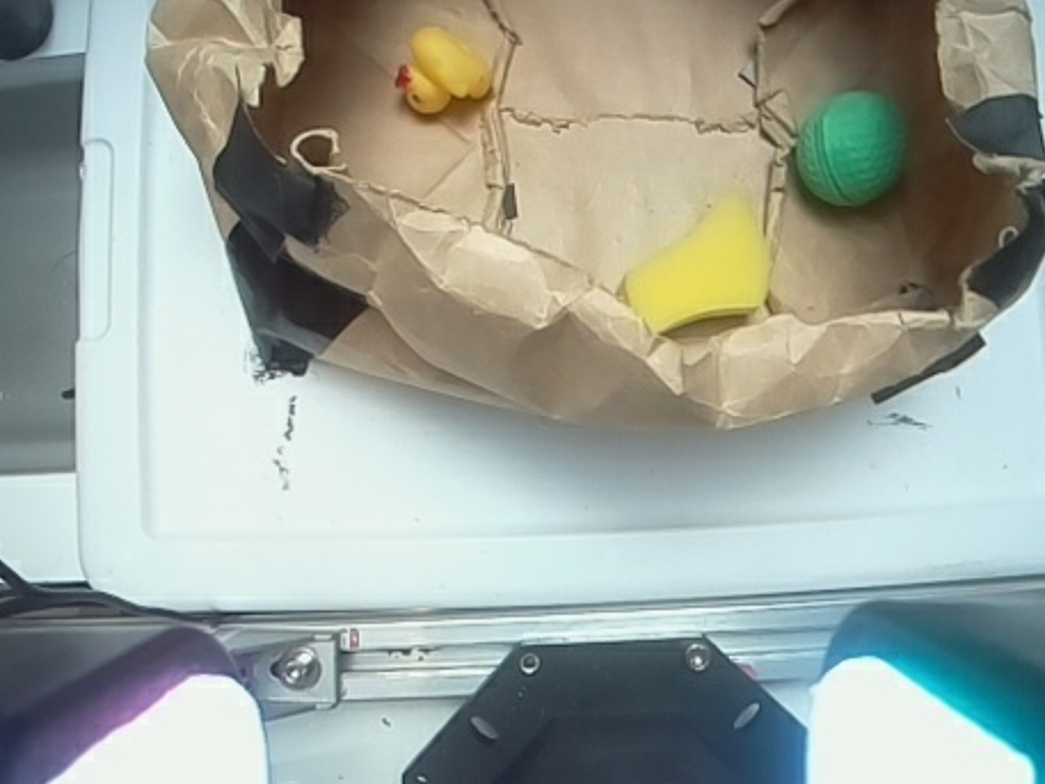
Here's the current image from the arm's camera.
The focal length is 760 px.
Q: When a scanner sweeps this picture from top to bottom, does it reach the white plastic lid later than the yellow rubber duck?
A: yes
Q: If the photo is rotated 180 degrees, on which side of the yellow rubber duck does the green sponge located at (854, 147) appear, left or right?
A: left
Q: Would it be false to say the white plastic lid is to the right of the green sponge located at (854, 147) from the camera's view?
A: yes
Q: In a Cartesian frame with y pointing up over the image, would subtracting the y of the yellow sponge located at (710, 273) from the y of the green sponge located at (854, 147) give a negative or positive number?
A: positive
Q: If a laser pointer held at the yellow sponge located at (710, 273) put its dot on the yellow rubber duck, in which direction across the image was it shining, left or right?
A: left
